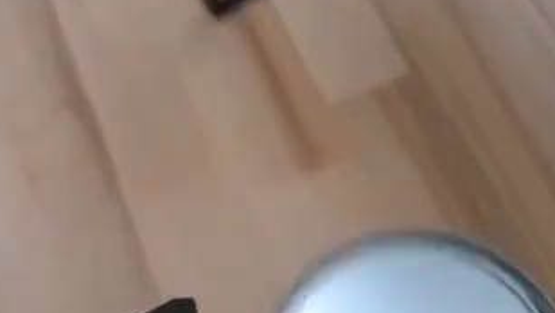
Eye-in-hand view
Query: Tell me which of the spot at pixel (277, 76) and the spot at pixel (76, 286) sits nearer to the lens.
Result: spot at pixel (76, 286)
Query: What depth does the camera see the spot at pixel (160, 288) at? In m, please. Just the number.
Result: 0.226
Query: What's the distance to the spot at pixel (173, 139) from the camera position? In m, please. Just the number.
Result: 0.256
